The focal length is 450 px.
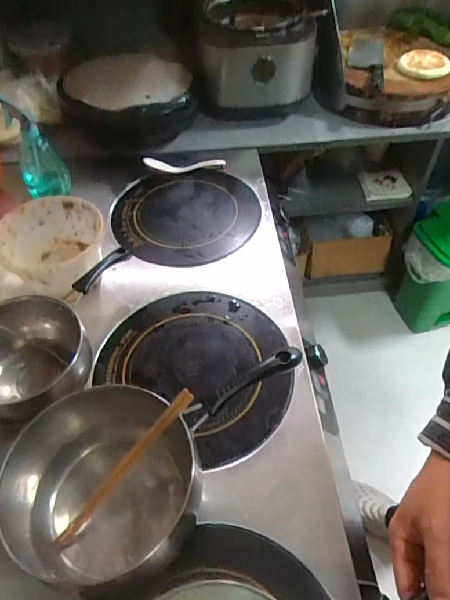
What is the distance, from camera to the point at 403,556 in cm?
37.5

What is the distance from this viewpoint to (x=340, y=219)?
1413mm

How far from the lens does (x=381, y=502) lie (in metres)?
1.150

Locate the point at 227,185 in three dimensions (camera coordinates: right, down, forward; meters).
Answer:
(0.005, -0.227, 0.890)

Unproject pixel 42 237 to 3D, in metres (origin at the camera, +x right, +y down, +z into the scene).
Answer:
(-0.297, -0.101, 0.724)

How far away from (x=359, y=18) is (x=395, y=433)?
1.079 m

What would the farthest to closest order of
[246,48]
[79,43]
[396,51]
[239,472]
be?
[79,43] → [396,51] → [246,48] → [239,472]

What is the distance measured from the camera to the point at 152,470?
0.534m

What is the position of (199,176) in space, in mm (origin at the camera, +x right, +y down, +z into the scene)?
(-51, -248, 896)

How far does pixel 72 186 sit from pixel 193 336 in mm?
406

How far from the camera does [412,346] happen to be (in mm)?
1504

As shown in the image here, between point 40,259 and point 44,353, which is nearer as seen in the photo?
point 44,353

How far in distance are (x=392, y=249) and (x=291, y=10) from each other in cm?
79.7

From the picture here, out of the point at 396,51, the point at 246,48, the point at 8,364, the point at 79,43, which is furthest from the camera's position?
the point at 79,43

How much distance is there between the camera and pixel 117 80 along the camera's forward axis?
2.909 ft

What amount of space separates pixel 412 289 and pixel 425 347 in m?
0.206

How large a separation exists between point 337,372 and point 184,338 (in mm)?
906

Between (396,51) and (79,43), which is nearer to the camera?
(396,51)

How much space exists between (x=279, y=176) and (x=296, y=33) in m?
0.485

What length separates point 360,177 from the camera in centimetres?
137.7

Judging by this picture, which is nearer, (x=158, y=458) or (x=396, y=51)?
(x=158, y=458)

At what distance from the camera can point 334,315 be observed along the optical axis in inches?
61.80

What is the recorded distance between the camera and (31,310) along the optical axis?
61.2 centimetres
